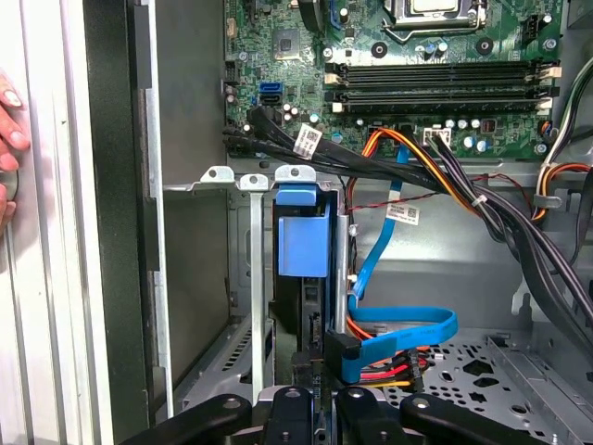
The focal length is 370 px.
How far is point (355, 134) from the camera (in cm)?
28.2
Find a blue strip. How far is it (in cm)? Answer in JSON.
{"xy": [369, 264], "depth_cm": 25.4}
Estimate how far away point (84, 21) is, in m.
0.14
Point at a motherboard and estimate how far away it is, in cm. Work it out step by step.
Pixel: (466, 71)
Opposite edges: (225, 79), (557, 79)
Apparent size = 557 - 225 = 332 px
Physical size ≈ 23.9 cm
Depth = focal length × physical size / apparent size = 370 × 23.9 / 332 = 26.6 cm
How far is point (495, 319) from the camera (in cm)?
30.8
